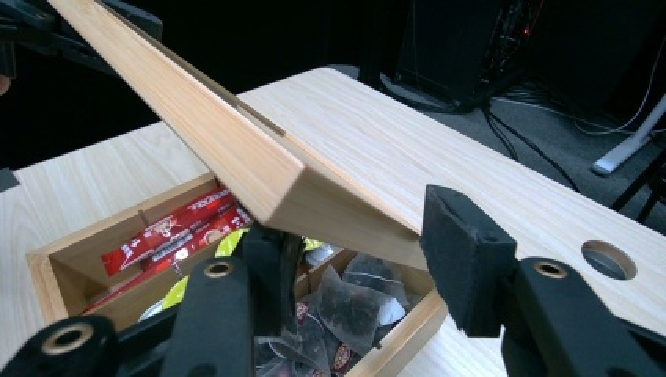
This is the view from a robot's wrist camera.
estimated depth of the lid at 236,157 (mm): 64
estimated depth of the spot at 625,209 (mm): 1325
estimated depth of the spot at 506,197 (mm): 421
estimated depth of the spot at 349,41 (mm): 1681
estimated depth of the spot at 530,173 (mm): 457
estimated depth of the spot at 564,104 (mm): 1896
